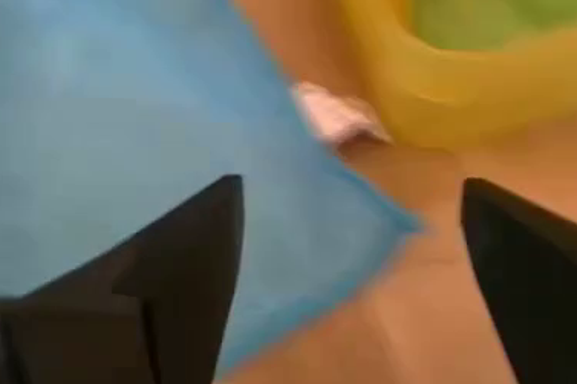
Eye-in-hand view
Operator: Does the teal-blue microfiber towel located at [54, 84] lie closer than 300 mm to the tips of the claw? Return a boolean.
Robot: true
